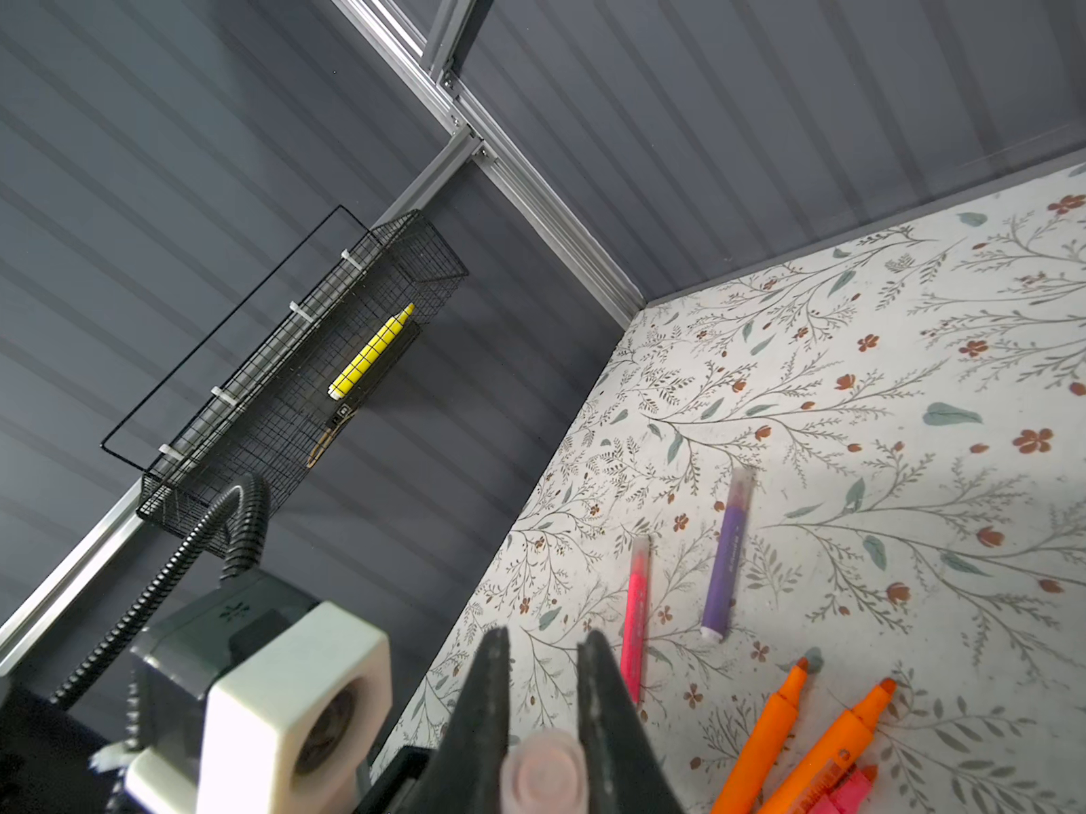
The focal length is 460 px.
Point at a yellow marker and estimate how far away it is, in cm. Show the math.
Position in the image: (374, 349)
Edge pixels: (331, 397), (413, 304)
Size in the image = sqrt((413 - 331)^2 + (397 - 304)^2) = 124 px
Actual size ≈ 12.4 cm
Depth = focal length * actual size / size in the image = 460 * 12.4 / 124 = 46.0 cm
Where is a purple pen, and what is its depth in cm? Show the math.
Position in the image: (740, 481)
Edge pixels: (712, 640), (742, 466)
Size in the image = sqrt((742 - 712)^2 + (640 - 466)^2) = 177 px
Actual size ≈ 13.3 cm
Depth = focal length * actual size / size in the image = 460 * 13.3 / 177 = 34.6 cm
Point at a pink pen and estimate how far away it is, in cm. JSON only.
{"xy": [641, 549], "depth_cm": 41.8}
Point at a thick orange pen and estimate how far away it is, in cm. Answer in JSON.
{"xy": [763, 747], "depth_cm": 25.0}
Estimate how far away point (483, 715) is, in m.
0.067
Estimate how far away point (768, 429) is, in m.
0.404
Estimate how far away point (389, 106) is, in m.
0.646
